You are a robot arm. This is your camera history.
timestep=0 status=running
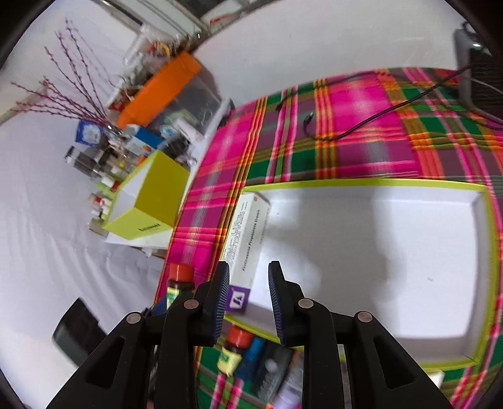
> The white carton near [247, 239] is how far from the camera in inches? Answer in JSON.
{"answer_in": 8}
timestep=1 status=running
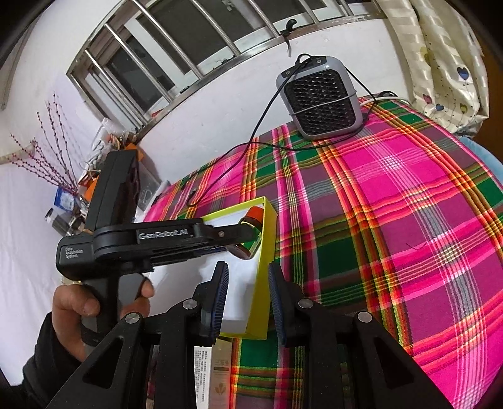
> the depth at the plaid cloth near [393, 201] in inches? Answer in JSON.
{"answer_in": 6}
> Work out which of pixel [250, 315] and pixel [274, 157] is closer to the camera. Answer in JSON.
{"answer": "pixel [250, 315]"}
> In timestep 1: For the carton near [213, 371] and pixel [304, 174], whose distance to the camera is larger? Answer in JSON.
{"answer": "pixel [304, 174]"}
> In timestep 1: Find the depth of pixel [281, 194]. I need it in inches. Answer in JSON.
{"answer_in": 10}
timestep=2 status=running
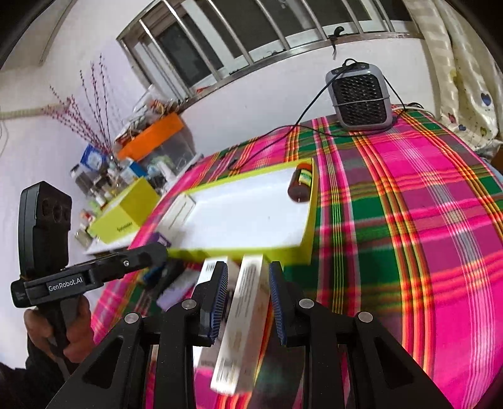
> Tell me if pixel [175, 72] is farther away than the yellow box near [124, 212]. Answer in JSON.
{"answer": true}
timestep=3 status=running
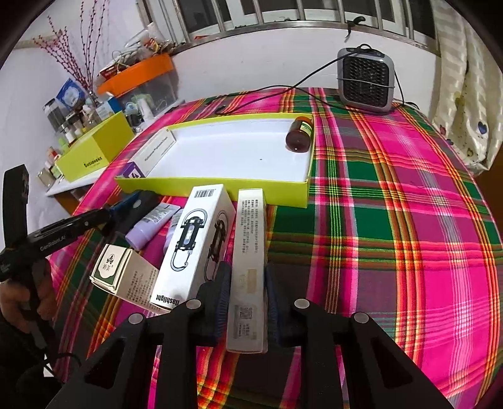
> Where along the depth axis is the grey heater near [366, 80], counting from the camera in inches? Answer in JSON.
{"answer_in": 10}
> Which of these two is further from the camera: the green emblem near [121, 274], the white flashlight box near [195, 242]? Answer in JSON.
{"answer": "white flashlight box"}
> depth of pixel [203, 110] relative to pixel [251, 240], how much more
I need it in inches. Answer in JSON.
{"answer_in": 12}
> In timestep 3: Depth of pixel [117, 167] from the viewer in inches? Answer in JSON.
{"answer_in": 14}
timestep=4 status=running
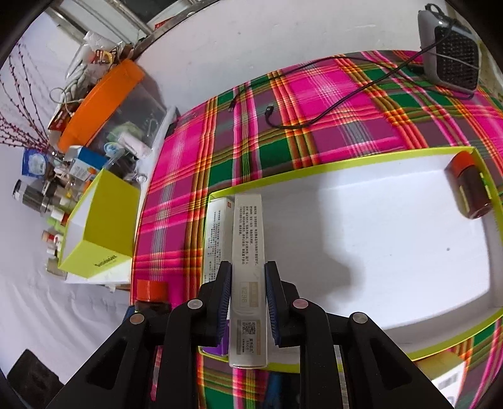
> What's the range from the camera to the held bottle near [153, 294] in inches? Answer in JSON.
{"answer_in": 5}
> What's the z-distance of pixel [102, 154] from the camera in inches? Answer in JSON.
{"answer_in": 15}
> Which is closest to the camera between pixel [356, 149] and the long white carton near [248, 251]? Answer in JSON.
{"answer": "long white carton near [248, 251]"}
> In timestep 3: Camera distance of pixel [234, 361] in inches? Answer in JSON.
{"answer_in": 4}
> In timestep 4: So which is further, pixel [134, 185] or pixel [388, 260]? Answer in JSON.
{"answer": "pixel [134, 185]"}
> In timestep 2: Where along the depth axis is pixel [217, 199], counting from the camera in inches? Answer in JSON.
{"answer_in": 14}
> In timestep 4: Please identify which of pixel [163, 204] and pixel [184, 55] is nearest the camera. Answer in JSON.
{"answer": "pixel [163, 204]"}
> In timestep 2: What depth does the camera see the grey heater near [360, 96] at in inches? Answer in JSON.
{"answer_in": 10}
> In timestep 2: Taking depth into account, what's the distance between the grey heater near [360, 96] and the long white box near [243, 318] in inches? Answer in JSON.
{"answer_in": 15}
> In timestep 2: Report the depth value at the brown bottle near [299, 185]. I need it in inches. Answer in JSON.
{"answer_in": 9}
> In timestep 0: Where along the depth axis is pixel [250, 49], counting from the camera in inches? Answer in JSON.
{"answer_in": 15}
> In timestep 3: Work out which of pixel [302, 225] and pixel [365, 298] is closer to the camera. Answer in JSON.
{"answer": "pixel [365, 298]"}
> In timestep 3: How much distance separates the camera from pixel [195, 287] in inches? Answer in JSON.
{"answer_in": 5}
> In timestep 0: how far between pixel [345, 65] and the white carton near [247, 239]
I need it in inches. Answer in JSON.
{"answer_in": 21}
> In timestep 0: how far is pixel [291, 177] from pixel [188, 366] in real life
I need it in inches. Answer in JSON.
{"answer_in": 9}
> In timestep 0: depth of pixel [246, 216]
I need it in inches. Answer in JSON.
{"answer_in": 8}
